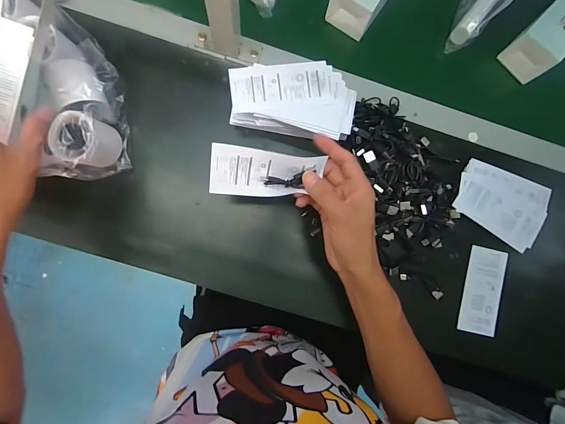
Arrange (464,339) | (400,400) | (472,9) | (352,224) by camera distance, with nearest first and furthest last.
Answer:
(352,224) < (400,400) < (472,9) < (464,339)

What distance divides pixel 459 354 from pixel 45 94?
70.9 cm

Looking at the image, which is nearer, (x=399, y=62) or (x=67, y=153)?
(x=67, y=153)

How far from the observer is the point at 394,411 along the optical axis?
360mm

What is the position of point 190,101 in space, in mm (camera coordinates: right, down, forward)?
(-130, -155, 433)

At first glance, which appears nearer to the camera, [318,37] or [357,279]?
[357,279]

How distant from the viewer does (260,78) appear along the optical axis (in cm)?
37.1

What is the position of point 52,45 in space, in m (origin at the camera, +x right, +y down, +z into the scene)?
(-0.261, -0.189, 0.349)

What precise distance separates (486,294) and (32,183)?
54.7 cm

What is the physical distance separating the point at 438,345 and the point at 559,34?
0.50 meters

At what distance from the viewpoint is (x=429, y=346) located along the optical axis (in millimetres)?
548

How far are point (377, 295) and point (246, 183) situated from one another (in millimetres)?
176

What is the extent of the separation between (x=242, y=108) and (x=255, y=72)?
4.6cm

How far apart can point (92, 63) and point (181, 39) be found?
120 mm

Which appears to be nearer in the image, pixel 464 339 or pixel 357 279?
pixel 357 279

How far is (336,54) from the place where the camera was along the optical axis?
485mm

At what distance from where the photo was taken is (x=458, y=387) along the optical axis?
51.1cm

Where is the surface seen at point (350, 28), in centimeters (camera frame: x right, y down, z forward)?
(9.8, -26.3, 44.1)

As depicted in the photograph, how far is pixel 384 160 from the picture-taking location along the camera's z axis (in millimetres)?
396

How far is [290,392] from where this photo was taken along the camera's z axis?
305mm

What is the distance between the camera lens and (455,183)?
42.7 centimetres

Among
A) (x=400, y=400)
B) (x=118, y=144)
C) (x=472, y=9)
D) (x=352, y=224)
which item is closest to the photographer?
(x=352, y=224)

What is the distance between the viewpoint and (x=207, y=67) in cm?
42.6
